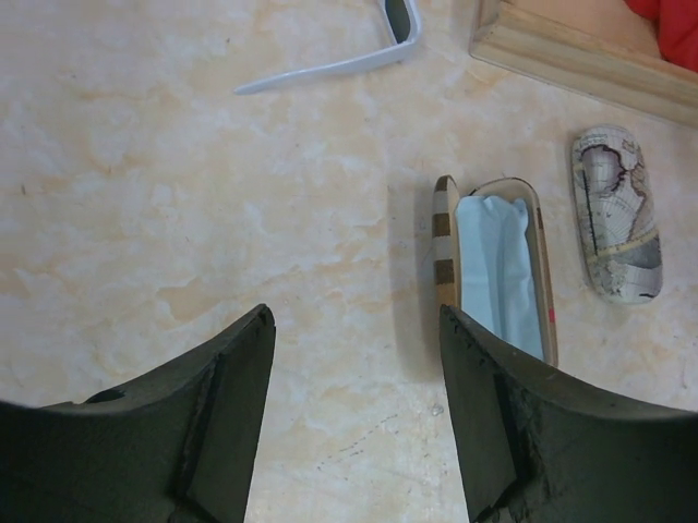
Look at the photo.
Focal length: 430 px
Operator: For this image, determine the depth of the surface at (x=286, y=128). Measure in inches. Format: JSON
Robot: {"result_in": 13.3}
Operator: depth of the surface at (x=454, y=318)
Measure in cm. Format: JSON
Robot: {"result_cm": 13.0}
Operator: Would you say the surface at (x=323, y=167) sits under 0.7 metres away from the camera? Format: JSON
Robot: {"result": true}
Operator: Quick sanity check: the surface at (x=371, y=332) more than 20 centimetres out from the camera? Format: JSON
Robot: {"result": true}
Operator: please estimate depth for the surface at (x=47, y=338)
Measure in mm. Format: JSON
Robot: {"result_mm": 278}
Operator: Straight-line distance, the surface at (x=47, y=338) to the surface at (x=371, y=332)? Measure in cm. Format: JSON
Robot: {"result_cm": 22.0}
